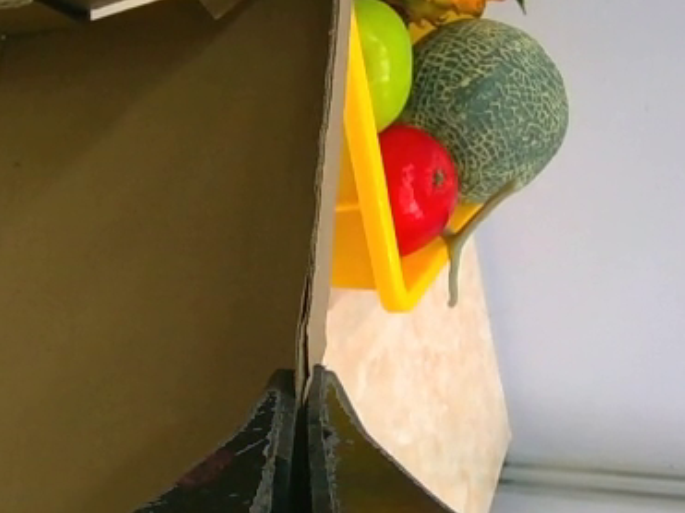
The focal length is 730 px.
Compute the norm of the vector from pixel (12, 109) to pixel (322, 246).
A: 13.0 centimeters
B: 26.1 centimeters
A
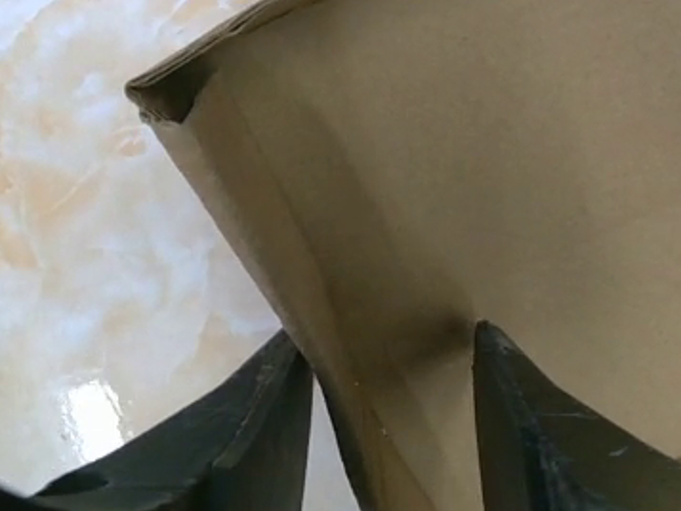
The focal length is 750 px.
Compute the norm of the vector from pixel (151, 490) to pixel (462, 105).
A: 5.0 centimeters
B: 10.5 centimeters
B
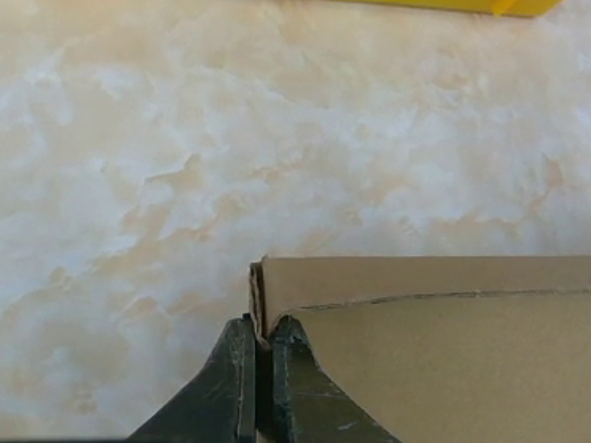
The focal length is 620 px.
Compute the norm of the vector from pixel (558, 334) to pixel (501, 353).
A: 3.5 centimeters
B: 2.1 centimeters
B
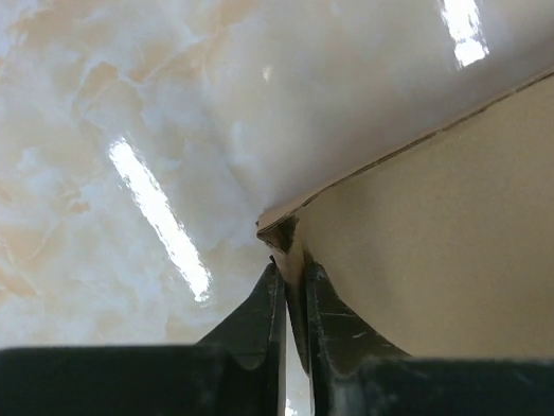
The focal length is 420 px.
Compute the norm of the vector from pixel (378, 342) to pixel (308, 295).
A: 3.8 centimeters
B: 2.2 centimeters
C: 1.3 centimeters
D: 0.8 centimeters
A
